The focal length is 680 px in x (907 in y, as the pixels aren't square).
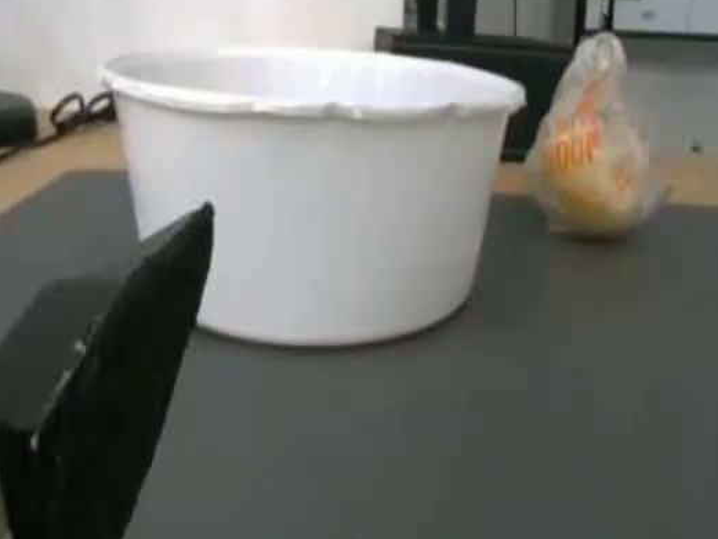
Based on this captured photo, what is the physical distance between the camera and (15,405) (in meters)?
0.082

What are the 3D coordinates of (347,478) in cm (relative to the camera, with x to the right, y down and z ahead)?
(-0.4, 5.7, 24.7)

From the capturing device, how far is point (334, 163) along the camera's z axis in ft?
0.927

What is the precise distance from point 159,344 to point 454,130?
210mm

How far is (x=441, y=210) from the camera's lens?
313 mm

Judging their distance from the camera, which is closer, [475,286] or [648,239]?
[475,286]

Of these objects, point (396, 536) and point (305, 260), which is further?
point (305, 260)

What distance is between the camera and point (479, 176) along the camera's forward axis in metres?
0.327

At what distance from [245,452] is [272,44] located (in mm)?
618

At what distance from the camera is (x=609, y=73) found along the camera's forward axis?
44.9cm

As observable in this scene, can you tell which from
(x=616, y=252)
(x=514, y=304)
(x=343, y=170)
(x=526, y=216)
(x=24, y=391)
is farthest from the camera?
(x=526, y=216)

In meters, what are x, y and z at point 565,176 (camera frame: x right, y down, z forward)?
(0.141, -0.048, 0.446)

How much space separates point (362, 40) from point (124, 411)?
748mm

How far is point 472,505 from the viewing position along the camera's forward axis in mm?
236

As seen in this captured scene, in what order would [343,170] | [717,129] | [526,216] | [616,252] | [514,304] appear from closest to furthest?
[343,170], [514,304], [616,252], [526,216], [717,129]

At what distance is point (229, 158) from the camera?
0.286 meters

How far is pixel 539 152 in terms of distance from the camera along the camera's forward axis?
0.459 metres

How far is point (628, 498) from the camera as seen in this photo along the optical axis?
0.239m

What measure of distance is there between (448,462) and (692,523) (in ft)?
0.290

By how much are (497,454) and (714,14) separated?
300.8 centimetres

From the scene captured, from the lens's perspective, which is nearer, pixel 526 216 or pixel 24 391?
pixel 24 391

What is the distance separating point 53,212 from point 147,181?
0.186 meters

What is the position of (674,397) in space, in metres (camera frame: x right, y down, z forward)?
(0.144, 0.044, 0.295)
